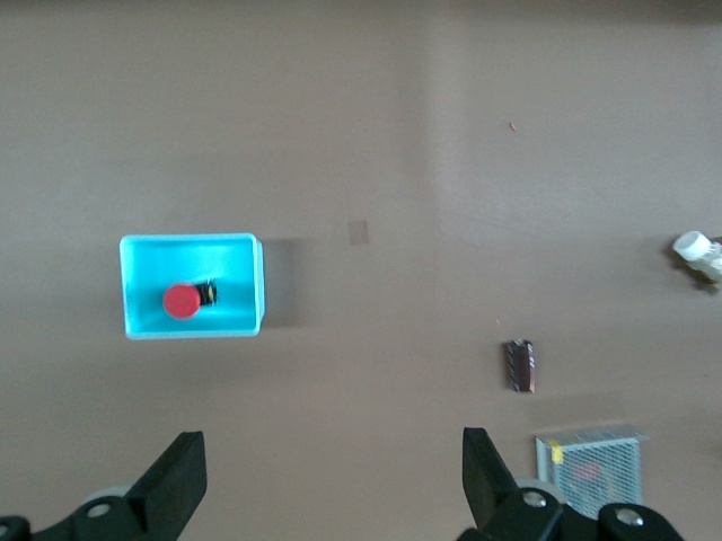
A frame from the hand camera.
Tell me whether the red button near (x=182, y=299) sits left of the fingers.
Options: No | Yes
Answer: Yes
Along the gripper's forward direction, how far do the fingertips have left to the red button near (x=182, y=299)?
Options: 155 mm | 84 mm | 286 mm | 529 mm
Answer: 286 mm
